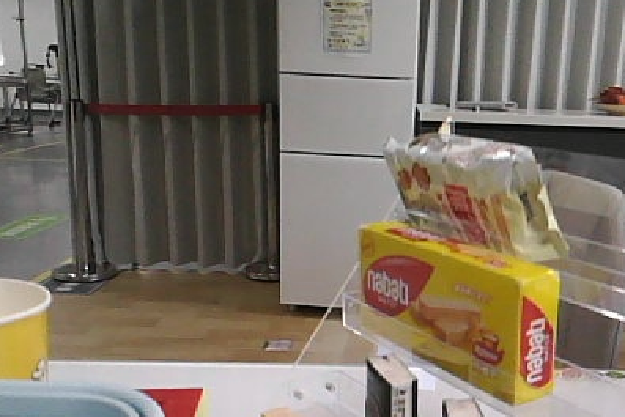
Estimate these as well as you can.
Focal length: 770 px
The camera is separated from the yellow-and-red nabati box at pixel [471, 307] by 0.544 metres.
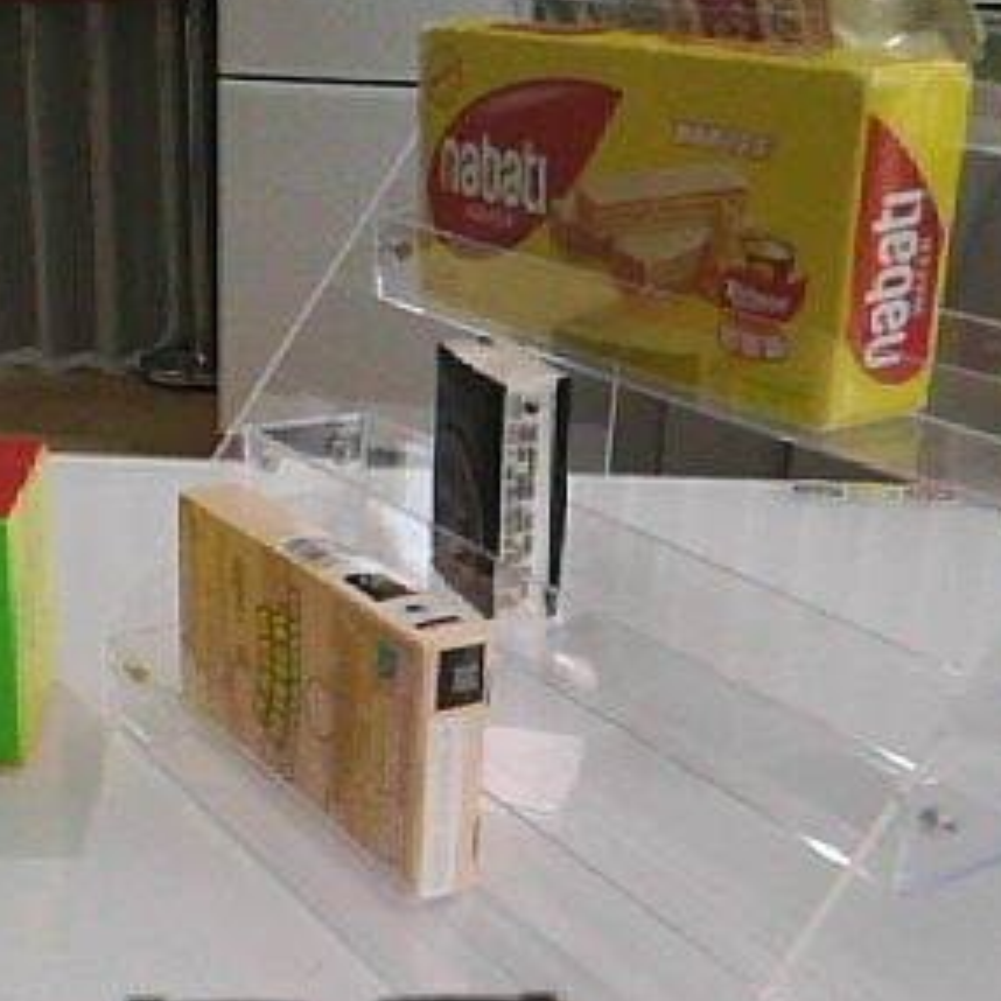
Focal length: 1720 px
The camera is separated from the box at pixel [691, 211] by 0.479 metres.
